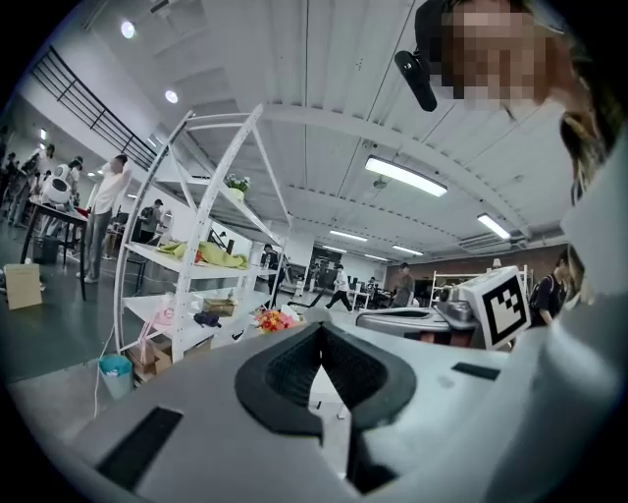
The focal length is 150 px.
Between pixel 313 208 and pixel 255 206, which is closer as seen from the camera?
pixel 255 206

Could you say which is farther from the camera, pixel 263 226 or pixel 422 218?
pixel 422 218

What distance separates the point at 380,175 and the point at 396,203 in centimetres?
95.0

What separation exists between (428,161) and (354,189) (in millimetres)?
1521

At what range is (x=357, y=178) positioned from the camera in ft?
8.108

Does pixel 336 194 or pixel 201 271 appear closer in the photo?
pixel 201 271

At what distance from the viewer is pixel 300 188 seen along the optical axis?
10.655 feet

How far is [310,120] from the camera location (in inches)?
53.38

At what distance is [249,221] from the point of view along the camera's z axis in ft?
3.804

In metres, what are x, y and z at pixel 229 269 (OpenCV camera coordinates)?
(-0.580, 0.126, 0.881)

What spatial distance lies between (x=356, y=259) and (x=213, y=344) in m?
4.839

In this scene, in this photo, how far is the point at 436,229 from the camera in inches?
127.50

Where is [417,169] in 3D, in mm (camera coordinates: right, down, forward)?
(1497, -1221, 1840)

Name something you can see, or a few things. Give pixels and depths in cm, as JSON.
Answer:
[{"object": "flower", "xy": [275, 317], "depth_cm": 49.1}]

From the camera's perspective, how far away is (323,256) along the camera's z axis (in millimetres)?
5238

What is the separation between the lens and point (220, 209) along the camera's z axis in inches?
38.20

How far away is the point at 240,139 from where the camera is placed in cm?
61.6

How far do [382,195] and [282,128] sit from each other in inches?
85.76
